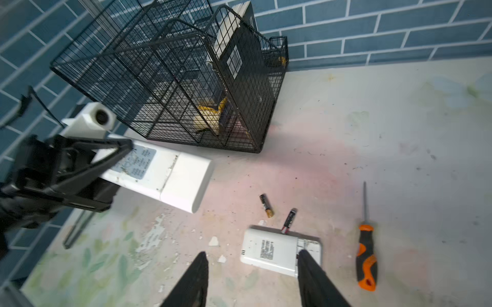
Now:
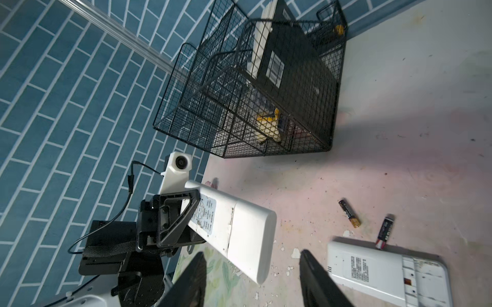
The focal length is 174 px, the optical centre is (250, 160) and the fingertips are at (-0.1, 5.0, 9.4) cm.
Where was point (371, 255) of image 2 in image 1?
[277, 238]
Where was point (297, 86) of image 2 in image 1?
[247, 87]
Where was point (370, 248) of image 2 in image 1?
[277, 233]
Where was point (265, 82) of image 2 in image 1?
[225, 68]
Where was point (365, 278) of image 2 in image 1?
[270, 257]
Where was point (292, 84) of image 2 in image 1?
[244, 83]
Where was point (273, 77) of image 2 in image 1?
[232, 67]
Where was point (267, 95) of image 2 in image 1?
[224, 81]
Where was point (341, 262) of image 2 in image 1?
[254, 245]
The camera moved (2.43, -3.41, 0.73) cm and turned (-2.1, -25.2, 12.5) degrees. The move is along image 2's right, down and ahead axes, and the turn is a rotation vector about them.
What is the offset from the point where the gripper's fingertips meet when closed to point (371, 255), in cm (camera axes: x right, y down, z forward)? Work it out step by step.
Same point in image 1: (277, 238)
Lens distortion: small
Corrected for the turn = (277, 238) rotated by (2.1, 25.2, -12.5) degrees = (386, 228)
Shift in y = 228 − 255 = -27 px
Pixels from centre = 228 − 160 = 68 px
Depth = (focal length × move down − pixels from centre × move ahead) ÷ shift = (174 × (-3.41) − 68 × 0.73) ÷ (-27) = (-593.34 − 49.64) ÷ (-27) = -642.98 ÷ (-27) = 23.8 cm
Right of the camera ≈ 16.7 cm
Down from the camera ≈ 12.2 cm
From the fingertips = (right, down, depth) − fingertips = (16.7, 12.2, 23.8) − (-0.1, 5.0, 9.4) = (16.8, 7.2, 14.4) cm
Would the fingertips close on that exact spot? no
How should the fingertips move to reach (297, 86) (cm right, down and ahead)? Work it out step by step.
Same point in image 1: (247, 87)
Lens distortion: small
Corrected for the turn = (247, 87) rotated by (2.1, 25.2, -12.5) degrees = (309, 67)
Shift in y = 67 − 86 = -19 px
Pixels from centre = 67 − 160 = -93 px
Depth = (focal length × move down − pixels from centre × move ahead) ÷ shift = (174 × (-3.41) − (-93) × 0.73) ÷ (-19) = (-593.34 − (-67.89)) ÷ (-19) = -525.45 ÷ (-19) = 27.7 cm
Right of the camera ≈ 7.6 cm
Down from the camera ≈ -11.1 cm
From the fingertips = (right, down, depth) − fingertips = (7.6, -11.1, 27.7) − (-0.1, 5.0, 9.4) = (7.7, -16.1, 18.3) cm
Would the fingertips close on that exact spot? no
